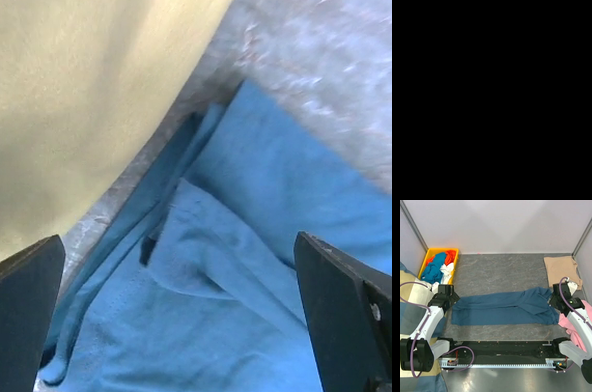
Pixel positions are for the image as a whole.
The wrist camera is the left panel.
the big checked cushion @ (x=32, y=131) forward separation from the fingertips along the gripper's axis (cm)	1.6
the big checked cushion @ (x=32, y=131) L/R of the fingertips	left
